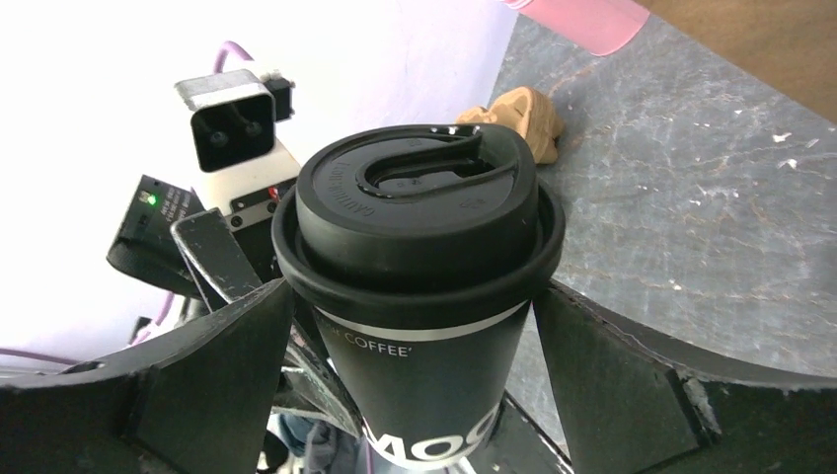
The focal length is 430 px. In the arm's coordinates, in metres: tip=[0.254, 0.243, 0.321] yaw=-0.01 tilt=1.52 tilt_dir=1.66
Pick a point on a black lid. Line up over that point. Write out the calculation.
Black lid: at (417, 193)
Going straight down, the gripper lands: right of the picture
Error right in the picture ≈ 0.042 m, after correcting for the viewing angle (in raw pixels, the point is left of the landing spot)
Error up in the picture ≈ 0.003 m
Picture right, in the arm's axes = (cos(yaw), sin(yaw)) = (cos(-0.01), sin(-0.01)) = (1.000, -0.010)
Picture up, in the arm's axes = (-sin(yaw), cos(yaw)) = (0.010, 1.000)
Move = error right × picture right + error up × picture up = 0.042 × (1.000, -0.010) + 0.003 × (0.010, 1.000) = (0.042, 0.003) m
Target = tip + move = (0.254, 0.243) + (0.042, 0.003) = (0.296, 0.246) m
Length of the move = √(0.042² + 0.003²) = 0.042 m
Already lined up (within 0.02 m)? 0.042 ≥ 0.02, so no
